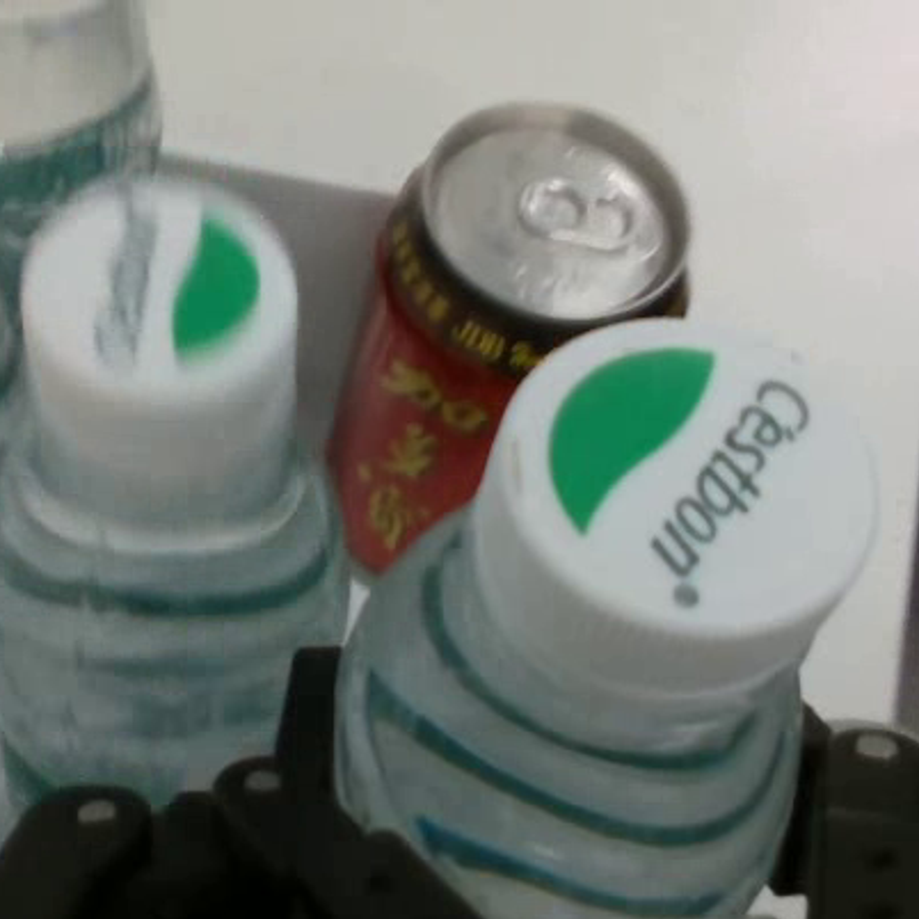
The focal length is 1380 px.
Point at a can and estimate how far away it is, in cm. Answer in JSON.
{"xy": [483, 341], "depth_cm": 26.4}
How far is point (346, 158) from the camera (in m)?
0.43
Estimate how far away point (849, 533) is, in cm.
12.3
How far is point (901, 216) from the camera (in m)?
0.44
